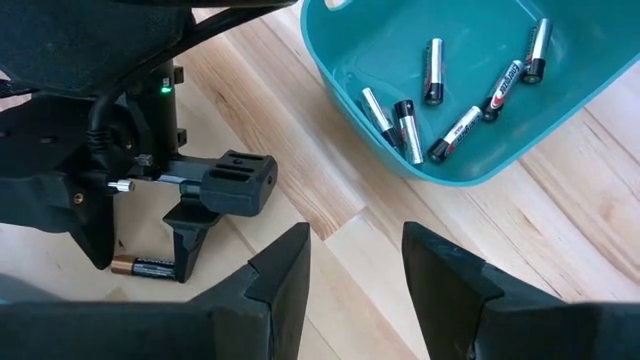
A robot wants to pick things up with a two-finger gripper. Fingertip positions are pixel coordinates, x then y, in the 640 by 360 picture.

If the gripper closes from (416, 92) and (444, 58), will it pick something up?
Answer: No

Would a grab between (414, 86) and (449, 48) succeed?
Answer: No

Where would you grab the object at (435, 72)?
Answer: [[407, 76], [453, 75]]

